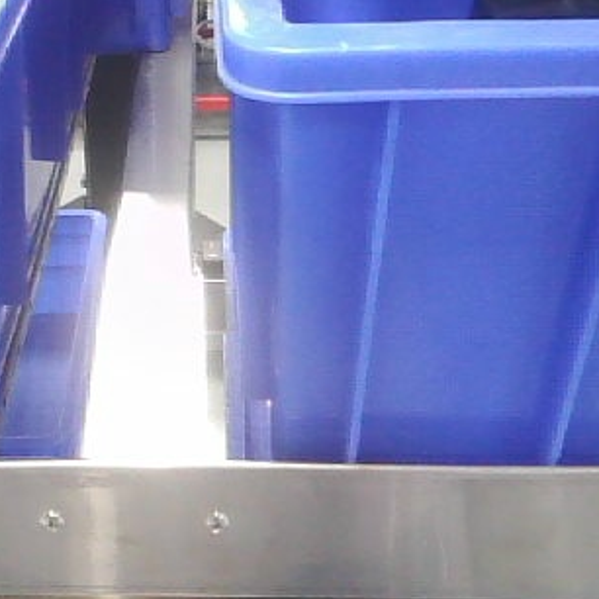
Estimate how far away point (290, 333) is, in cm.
30.7
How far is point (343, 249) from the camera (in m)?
0.288
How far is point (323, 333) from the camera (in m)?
0.305
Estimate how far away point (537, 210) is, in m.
0.281
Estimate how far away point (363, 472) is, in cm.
32.2
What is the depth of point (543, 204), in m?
0.280
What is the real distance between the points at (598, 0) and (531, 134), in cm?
14.9
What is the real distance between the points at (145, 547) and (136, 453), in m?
0.038
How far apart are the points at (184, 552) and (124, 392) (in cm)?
6.2
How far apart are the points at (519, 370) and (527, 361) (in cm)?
0.4
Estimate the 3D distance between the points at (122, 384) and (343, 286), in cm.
10.6
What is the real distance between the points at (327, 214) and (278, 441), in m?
0.092
